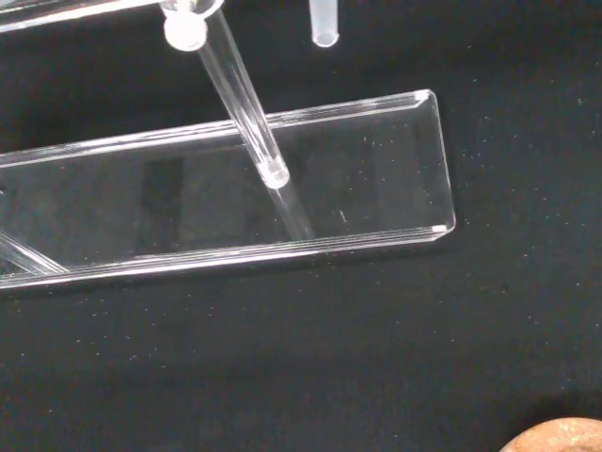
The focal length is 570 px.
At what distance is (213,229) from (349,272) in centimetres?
8.6

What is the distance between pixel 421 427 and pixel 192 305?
0.456 feet

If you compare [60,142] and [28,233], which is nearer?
[28,233]

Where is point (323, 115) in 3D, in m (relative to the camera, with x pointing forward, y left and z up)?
(0.364, -0.012, 0.071)

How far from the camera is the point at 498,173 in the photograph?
32.6 centimetres

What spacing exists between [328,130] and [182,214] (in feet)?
0.342

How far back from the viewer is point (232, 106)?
27.4 centimetres

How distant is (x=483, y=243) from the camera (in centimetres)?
31.0

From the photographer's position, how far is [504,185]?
32.2 centimetres

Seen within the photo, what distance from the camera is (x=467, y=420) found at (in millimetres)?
274

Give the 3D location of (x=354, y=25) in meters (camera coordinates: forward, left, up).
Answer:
(0.394, -0.034, 0.137)

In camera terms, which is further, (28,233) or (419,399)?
(28,233)

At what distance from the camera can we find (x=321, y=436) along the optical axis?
283 millimetres

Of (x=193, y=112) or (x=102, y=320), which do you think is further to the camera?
(x=193, y=112)

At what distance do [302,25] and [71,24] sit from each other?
0.599 ft

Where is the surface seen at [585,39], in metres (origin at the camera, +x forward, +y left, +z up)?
(0.354, -0.172, 0.115)

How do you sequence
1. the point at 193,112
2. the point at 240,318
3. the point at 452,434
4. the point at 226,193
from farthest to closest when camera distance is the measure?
the point at 193,112 > the point at 226,193 > the point at 240,318 > the point at 452,434

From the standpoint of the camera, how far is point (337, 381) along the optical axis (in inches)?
11.51

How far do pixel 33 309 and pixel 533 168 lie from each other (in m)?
0.300

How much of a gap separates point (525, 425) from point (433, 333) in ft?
0.191

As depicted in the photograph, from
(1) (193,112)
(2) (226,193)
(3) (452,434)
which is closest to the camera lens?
(3) (452,434)

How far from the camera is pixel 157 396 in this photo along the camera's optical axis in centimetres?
30.7

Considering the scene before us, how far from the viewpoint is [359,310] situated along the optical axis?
1.005 ft
